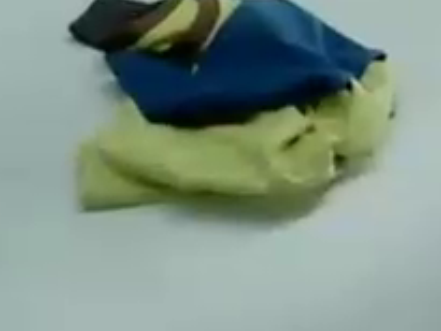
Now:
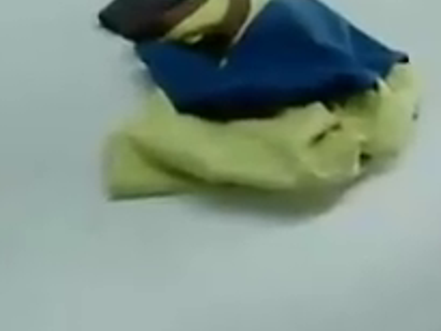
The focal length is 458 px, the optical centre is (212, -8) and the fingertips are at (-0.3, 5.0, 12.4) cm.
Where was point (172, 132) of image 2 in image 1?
[142, 142]
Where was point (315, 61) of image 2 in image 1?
[286, 64]
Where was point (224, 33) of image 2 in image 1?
[193, 40]
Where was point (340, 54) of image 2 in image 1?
[312, 56]
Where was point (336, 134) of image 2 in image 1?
[310, 136]
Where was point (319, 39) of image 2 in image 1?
[290, 41]
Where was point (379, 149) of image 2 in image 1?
[353, 150]
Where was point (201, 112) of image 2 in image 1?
[172, 121]
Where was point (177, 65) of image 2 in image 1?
[146, 74]
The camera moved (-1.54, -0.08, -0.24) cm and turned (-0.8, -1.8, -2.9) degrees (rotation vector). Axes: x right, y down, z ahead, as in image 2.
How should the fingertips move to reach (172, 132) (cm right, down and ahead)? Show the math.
Same point in image 1: (142, 142)
Lens distortion: too large to triangulate
Estimated depth ~ 31.3 cm
Right of the camera ~ -2.9 cm
Down from the camera ~ 9.9 cm
Offset = (right, down, depth) - fingertips = (-2.9, 9.9, 31.3) - (-0.3, 5.0, 12.4) = (-2.6, 4.9, 18.9) cm
Would closing now pinch that exact spot? no
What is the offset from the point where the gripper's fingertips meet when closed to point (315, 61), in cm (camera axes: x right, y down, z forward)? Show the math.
Same point in image 1: (286, 64)
Lens distortion: too large to triangulate
Estimated depth ~ 35.2 cm
Right of the camera ~ 8.1 cm
Down from the camera ~ 5.4 cm
Offset = (right, down, depth) - fingertips = (8.1, 5.4, 35.2) - (-0.3, 5.0, 12.4) = (8.4, 0.4, 22.8) cm
Would closing now pinch that exact spot? no
